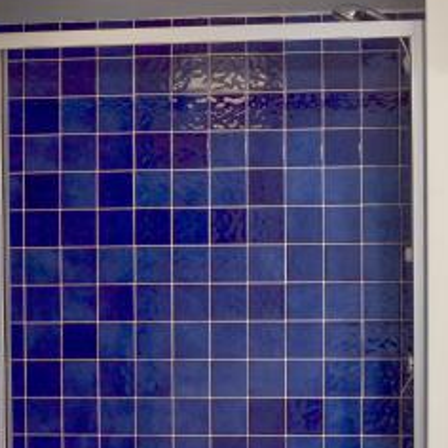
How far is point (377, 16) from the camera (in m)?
3.717
